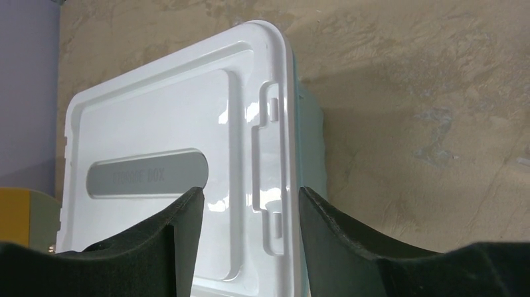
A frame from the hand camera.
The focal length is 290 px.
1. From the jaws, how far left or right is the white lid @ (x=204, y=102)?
Left 3.6cm
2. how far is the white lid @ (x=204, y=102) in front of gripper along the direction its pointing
9.2cm
